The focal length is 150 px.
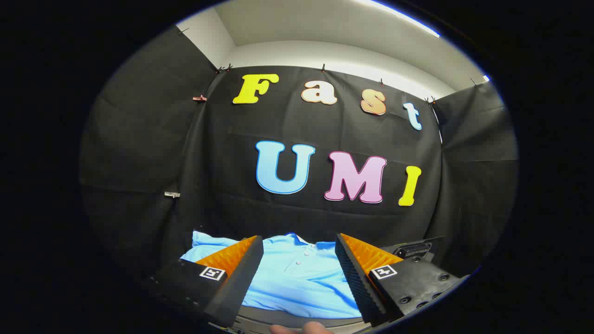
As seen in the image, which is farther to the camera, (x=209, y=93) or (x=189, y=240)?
(x=209, y=93)

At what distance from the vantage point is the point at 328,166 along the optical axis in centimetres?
84.0

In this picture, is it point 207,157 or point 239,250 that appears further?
point 207,157

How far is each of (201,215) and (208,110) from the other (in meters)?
0.800

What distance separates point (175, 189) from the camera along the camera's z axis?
0.703 metres

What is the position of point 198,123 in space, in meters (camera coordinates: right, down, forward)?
(-0.664, -0.378, 0.781)

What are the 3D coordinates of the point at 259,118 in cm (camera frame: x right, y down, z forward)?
(-24.2, -37.2, 82.8)

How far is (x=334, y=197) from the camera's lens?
827 mm

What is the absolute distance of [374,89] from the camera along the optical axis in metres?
0.865

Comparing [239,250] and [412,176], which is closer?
[239,250]

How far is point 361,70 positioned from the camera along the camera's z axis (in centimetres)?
88.0

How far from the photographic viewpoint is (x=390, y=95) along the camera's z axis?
2.828ft

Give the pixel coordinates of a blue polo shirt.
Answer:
[297,279]

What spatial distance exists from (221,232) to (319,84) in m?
1.285

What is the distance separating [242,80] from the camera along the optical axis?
834mm

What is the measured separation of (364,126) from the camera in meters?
0.852

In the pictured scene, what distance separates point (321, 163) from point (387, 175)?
1.383ft

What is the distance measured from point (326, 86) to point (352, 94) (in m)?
0.190
